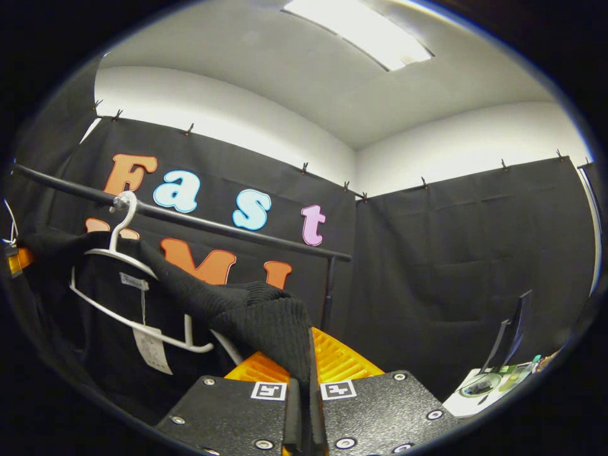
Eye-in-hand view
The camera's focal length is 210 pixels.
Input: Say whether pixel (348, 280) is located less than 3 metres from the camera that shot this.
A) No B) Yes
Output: B
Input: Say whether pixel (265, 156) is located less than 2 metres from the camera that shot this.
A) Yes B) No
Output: A
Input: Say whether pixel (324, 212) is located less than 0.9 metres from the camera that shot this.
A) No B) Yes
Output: A
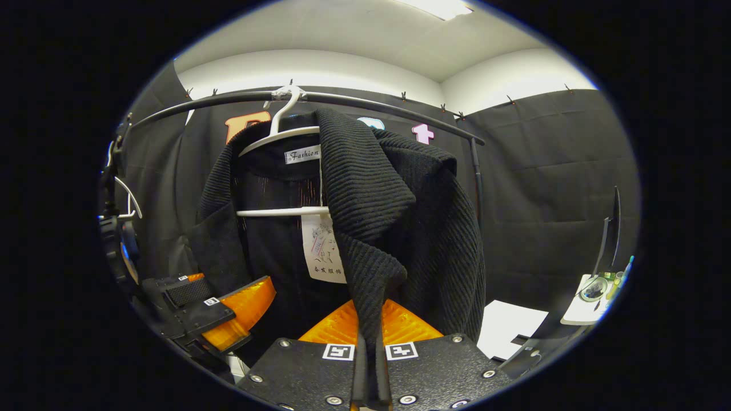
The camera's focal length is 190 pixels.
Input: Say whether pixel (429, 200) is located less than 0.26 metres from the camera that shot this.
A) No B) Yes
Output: B
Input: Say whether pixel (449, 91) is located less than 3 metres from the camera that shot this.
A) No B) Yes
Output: B
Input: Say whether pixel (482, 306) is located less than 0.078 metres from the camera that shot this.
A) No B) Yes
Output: A
